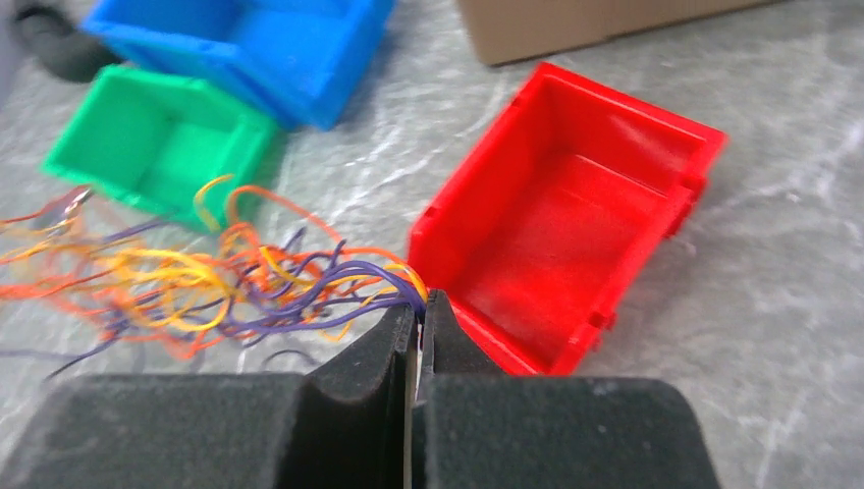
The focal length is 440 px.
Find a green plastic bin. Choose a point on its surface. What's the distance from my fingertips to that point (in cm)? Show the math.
Where the fingertips would meet: pixel (422, 298), depth ≈ 14.9 cm
Green plastic bin: pixel (160, 134), depth ≈ 47.9 cm
Forward = object depth - fingertip depth = 47.9 - 14.9 = 33.0 cm
Right of the fingertips ≈ -30.0 cm
Down from the fingertips ≈ -13.6 cm
Total distance = sqrt(forward^2 + right^2 + down^2) = sqrt(33.0^2 + (-30.0)^2 + (-13.6)^2) = 46.6 cm
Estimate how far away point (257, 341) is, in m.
0.35
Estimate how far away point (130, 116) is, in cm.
44.9
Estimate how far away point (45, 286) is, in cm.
46.1
